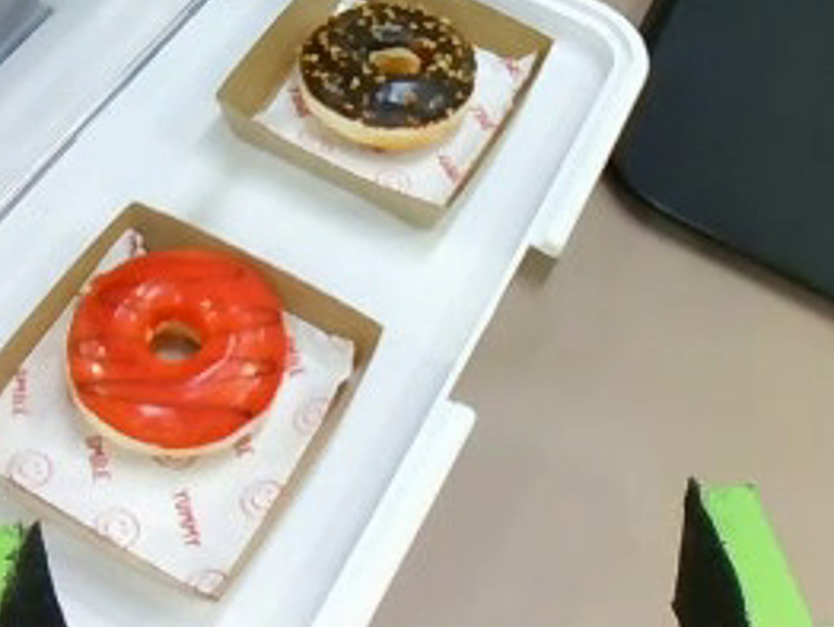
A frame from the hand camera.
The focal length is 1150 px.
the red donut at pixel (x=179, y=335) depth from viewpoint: 47.9 cm
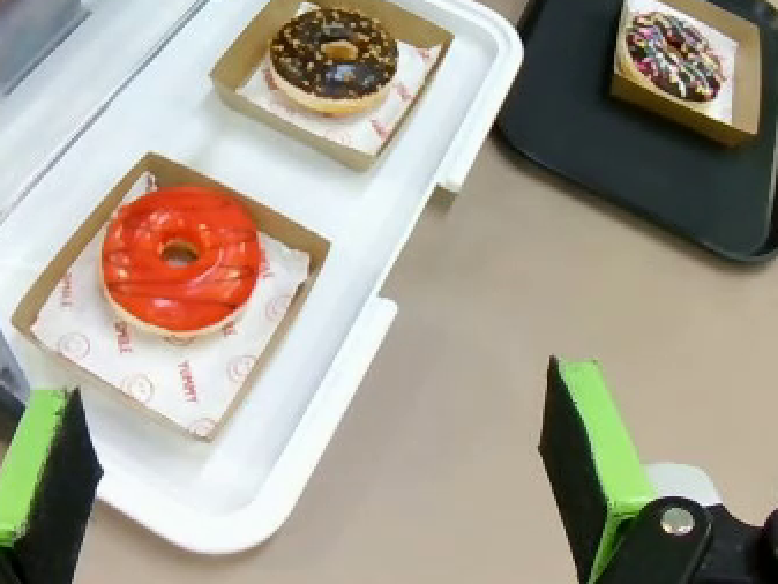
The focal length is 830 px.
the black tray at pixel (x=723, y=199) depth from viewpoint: 58.1 cm
